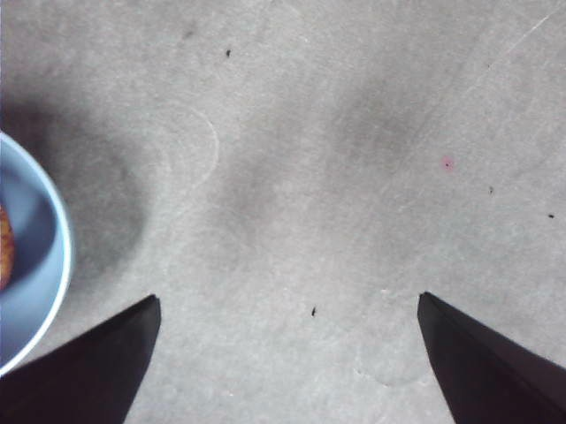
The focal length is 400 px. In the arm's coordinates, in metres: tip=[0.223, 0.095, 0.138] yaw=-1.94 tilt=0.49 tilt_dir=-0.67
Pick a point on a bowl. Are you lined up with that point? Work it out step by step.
Bowl: pixel (39, 264)
Going straight down, the gripper lands at: (258, 277)
Error right in the image ≈ -0.115 m
Error up in the image ≈ 0.007 m
Image right, in the arm's axes = (cos(yaw), sin(yaw)) = (cos(-1.94), sin(-1.94)) = (-0.361, -0.933)
Image up, in the arm's axes = (-sin(yaw), cos(yaw)) = (0.933, -0.361)
Move = error right × image right + error up × image up = -0.115 × (-0.361, -0.933) + 0.007 × (0.933, -0.361) = (0.048, 0.105) m
New position = tip + move = (0.223, 0.095) + (0.048, 0.105) = (0.271, 0.200) m
Distance to move = √(0.048² + 0.105²) = 0.115 m
Lined up (within 0.02 m)? 0.115 ≥ 0.02, so no
